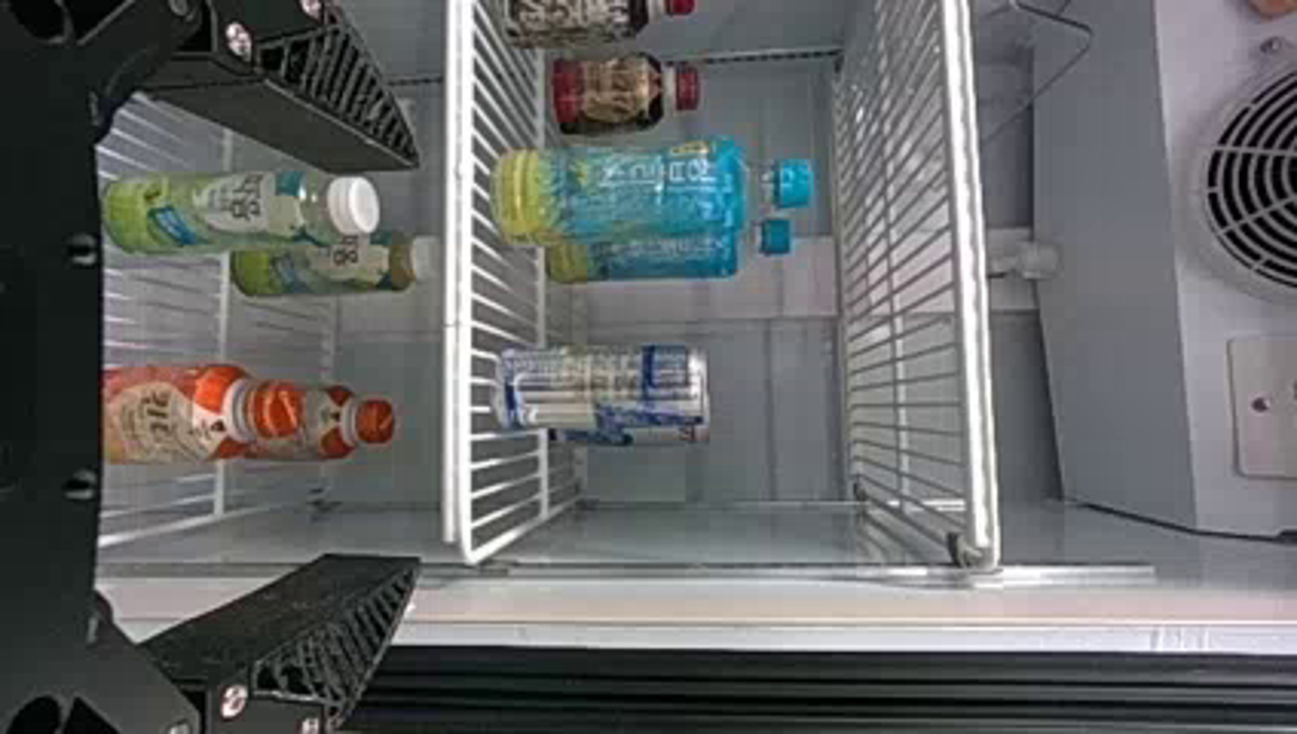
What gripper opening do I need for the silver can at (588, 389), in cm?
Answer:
6.2 cm or so.
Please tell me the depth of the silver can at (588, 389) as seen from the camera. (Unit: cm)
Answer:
I'd estimate 41.4 cm.
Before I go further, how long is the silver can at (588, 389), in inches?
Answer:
It's 5.4 in long.
